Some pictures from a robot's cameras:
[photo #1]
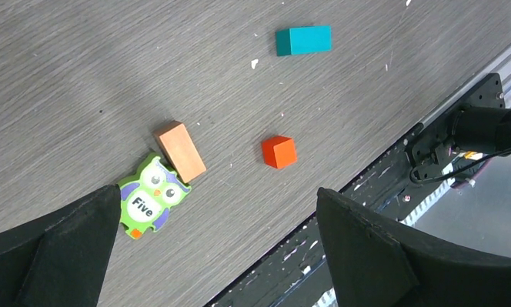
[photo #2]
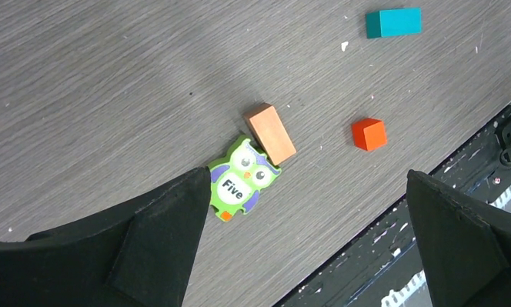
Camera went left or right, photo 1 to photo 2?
left

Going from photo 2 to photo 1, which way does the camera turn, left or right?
right

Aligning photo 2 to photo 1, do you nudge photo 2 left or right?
left

